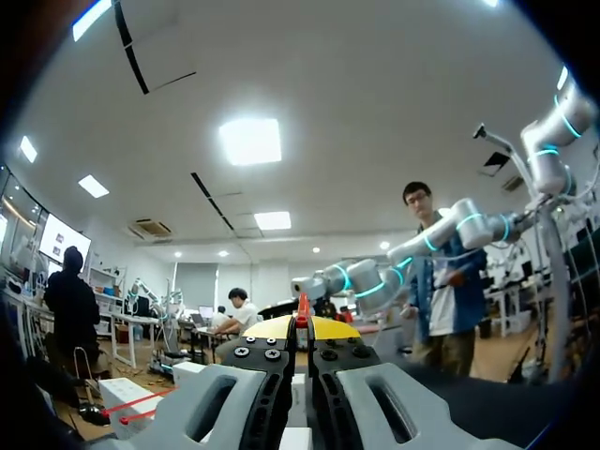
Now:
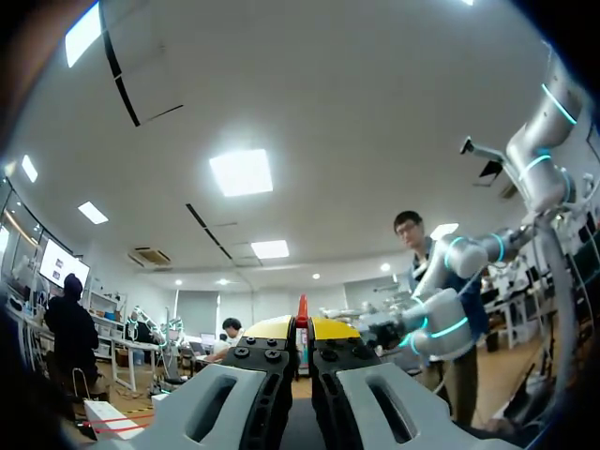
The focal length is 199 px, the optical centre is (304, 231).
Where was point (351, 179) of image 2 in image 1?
[359, 154]
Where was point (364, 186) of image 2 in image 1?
[371, 161]
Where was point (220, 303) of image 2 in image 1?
[219, 275]
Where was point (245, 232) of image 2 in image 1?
[249, 203]
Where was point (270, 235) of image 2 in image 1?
[274, 206]
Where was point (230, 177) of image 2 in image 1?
[238, 146]
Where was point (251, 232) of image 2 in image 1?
[256, 202]
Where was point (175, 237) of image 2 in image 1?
[178, 208]
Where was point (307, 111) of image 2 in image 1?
[322, 84]
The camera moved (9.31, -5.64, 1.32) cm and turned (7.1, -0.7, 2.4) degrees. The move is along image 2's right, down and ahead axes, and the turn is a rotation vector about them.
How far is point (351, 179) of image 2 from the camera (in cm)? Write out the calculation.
Match in image 1: (359, 154)
Lens distortion: too large to triangulate
Estimated depth ≈ 225.7 cm
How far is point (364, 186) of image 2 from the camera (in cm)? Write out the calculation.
Match in image 1: (371, 161)
Lens distortion: too large to triangulate
Estimated depth ≈ 237.4 cm
